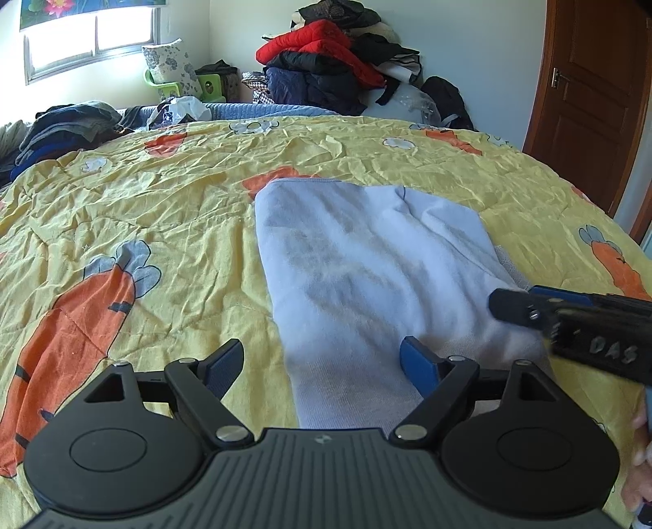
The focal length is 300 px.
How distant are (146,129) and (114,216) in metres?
0.574

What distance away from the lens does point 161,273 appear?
0.222 m

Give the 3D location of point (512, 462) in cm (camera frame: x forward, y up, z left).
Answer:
(4.4, -4.0, -3.9)

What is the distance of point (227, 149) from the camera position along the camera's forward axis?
453mm

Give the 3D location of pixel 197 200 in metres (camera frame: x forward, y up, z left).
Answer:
(0.312, 0.077, 0.137)

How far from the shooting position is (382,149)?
475 mm

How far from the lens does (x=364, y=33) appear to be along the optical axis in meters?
1.324

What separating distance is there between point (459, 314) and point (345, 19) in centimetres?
171.4

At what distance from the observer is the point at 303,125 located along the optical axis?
58.7cm

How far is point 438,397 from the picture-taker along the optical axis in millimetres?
72

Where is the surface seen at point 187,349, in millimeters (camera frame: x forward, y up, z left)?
(175, -50, 85)

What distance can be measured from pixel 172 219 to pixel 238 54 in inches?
100.73

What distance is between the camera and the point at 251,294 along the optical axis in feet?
0.692

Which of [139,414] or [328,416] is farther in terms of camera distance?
[328,416]

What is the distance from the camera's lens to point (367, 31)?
1.336 metres

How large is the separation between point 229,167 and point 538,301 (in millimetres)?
395

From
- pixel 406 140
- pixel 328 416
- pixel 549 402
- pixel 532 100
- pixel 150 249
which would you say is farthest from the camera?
pixel 532 100

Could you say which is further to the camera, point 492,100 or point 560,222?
point 492,100

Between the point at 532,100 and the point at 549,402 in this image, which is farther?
the point at 532,100

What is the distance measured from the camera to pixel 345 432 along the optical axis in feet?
0.202

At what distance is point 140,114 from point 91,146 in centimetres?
47.5

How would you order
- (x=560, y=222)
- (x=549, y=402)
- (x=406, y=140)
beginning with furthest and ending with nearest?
(x=406, y=140)
(x=560, y=222)
(x=549, y=402)

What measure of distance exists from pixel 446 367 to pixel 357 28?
1844 mm
